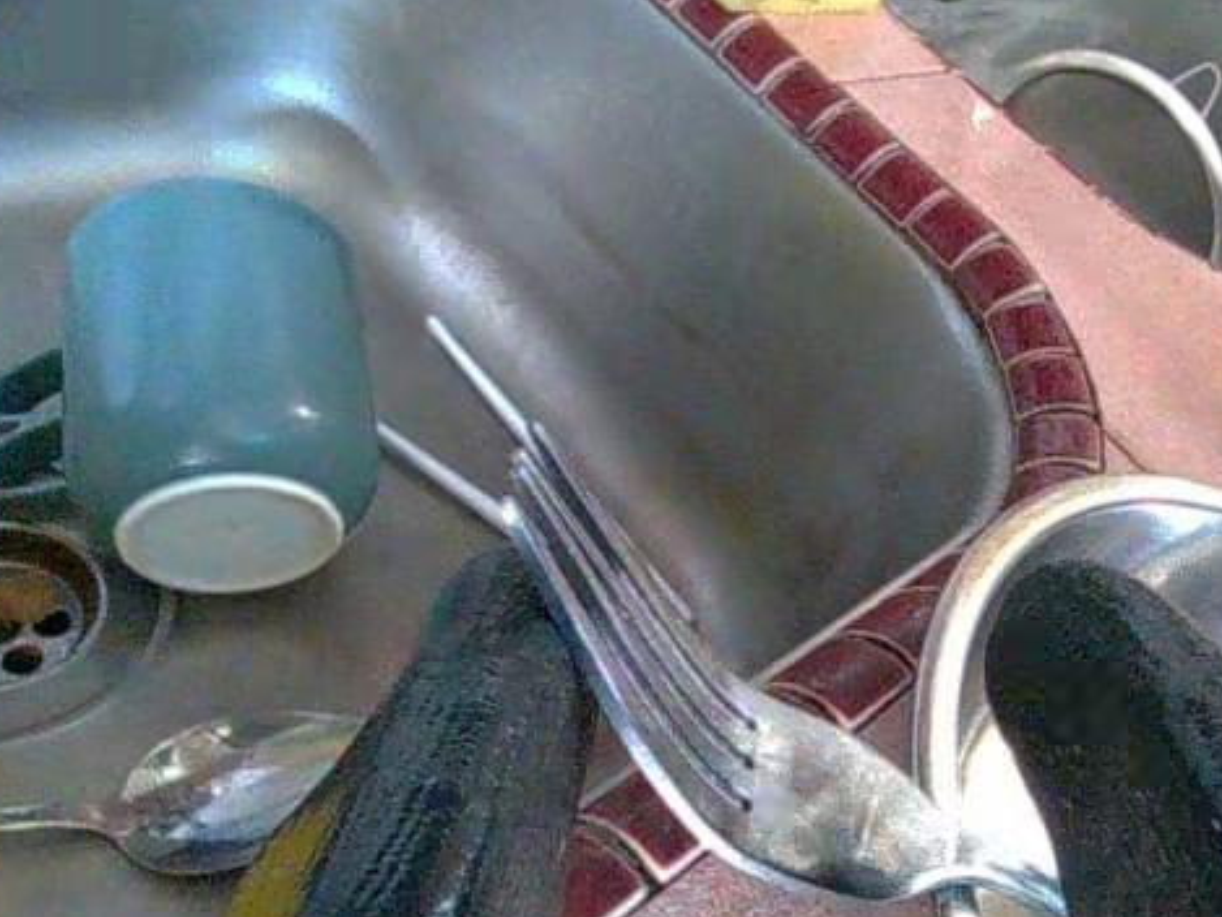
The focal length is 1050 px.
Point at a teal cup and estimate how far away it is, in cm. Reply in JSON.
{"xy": [222, 457], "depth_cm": 25.8}
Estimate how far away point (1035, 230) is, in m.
0.286
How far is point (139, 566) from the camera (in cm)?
27.0
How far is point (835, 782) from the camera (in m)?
0.111
